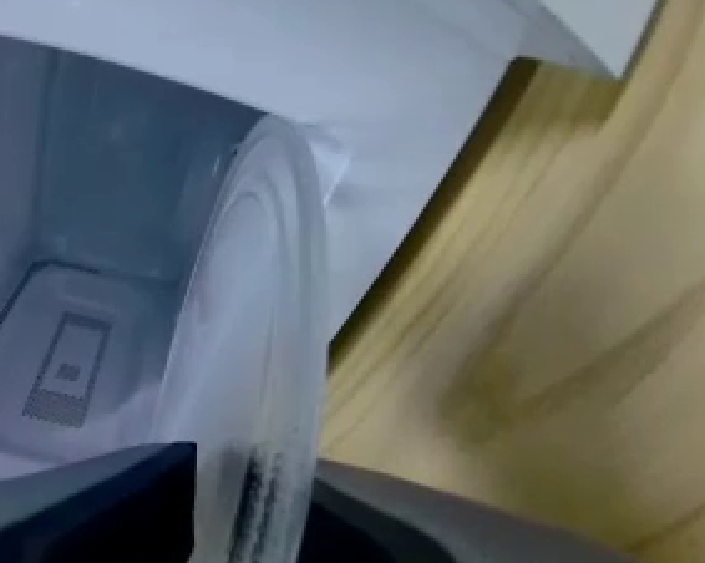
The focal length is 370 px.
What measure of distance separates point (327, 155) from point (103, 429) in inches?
11.92

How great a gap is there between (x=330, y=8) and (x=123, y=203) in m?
0.354

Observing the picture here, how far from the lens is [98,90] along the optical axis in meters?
0.262

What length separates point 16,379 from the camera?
23.6cm

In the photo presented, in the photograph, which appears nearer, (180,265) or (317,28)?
(317,28)

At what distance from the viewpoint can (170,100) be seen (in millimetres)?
296

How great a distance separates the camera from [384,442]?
0.141 metres

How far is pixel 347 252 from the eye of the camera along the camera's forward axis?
0.405ft

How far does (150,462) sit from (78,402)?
276 mm

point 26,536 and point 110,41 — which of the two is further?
point 110,41

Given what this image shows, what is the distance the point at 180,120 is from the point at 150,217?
0.115m

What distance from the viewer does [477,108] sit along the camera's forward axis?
104mm

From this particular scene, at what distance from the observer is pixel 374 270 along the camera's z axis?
0.433ft

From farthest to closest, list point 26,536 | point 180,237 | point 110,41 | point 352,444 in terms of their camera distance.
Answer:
point 180,237, point 352,444, point 110,41, point 26,536

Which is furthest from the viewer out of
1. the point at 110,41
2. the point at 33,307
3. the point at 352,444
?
the point at 33,307

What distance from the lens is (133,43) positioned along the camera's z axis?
6.4 centimetres

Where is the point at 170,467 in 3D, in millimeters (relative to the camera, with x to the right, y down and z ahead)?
(-42, 47, 80)

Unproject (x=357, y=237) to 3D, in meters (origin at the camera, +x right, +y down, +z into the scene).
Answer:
(0.002, -0.014, 0.121)

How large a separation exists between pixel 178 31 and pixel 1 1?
1.64 inches

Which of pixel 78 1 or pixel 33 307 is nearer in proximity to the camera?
pixel 78 1

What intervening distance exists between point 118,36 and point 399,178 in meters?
0.083

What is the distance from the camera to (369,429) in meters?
0.148

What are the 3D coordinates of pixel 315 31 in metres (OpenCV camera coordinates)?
(-0.006, -0.057, 0.077)
